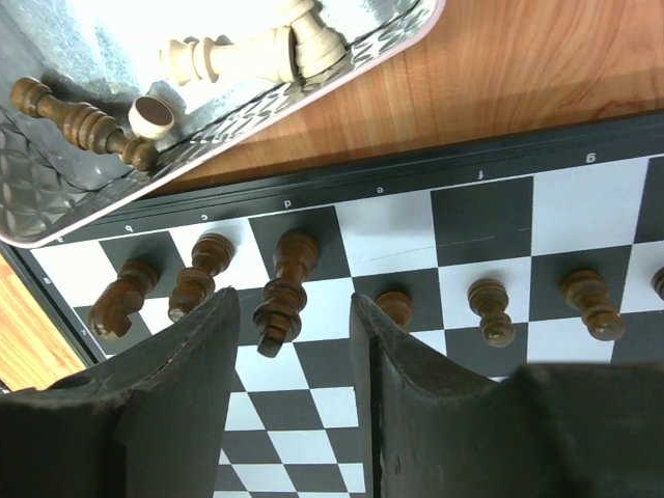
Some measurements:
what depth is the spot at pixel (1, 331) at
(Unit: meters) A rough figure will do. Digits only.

0.26

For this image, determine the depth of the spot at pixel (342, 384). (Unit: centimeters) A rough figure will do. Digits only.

23

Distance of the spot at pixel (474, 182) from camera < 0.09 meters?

no

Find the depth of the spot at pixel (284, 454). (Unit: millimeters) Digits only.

275

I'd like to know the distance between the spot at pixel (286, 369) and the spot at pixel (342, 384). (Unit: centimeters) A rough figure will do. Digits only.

3

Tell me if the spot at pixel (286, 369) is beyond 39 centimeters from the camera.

no

